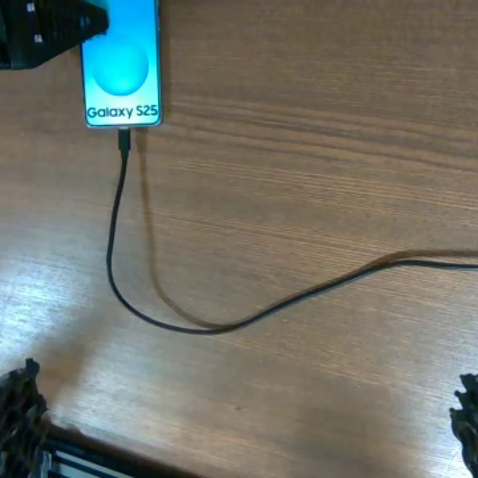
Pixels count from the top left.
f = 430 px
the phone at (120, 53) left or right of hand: Left
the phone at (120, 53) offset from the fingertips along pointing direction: 0.330 m
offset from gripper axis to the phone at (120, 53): Left by 0.115 m / up by 0.062 m
